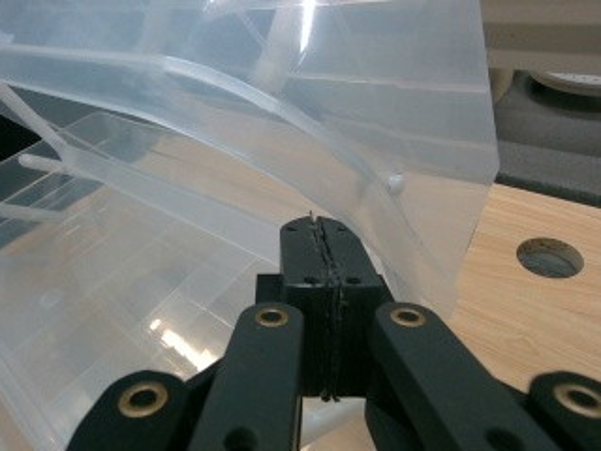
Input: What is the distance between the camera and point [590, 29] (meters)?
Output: 1.094 meters.
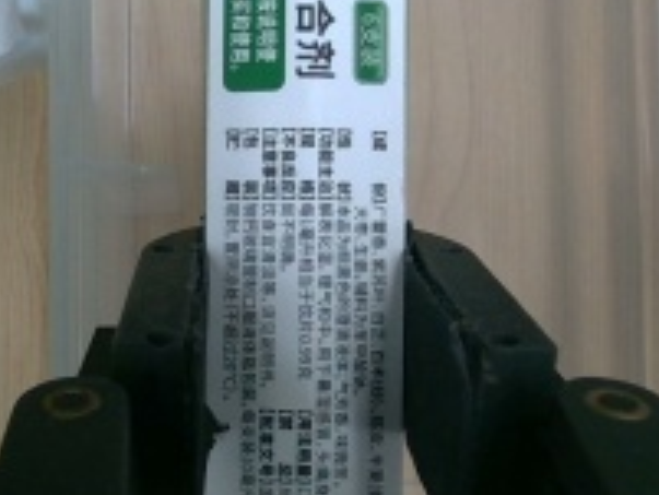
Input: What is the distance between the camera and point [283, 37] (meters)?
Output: 0.095 meters.
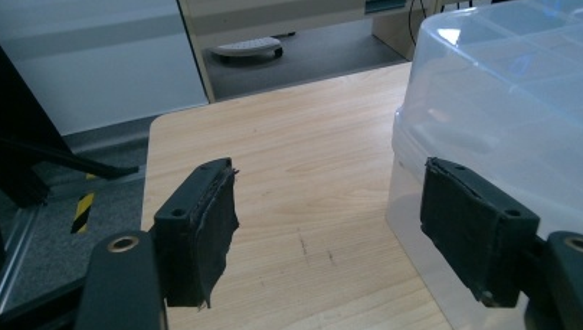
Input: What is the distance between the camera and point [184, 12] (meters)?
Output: 1.216 meters.
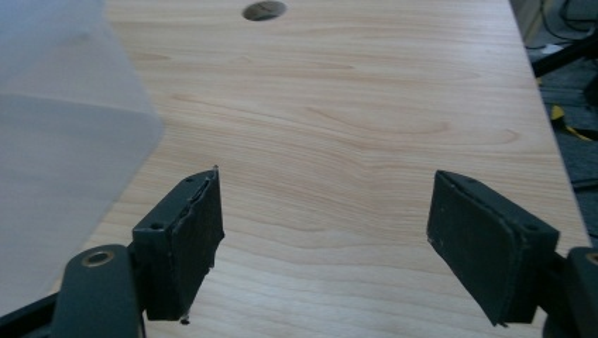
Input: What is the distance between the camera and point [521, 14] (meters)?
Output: 1.174 meters.
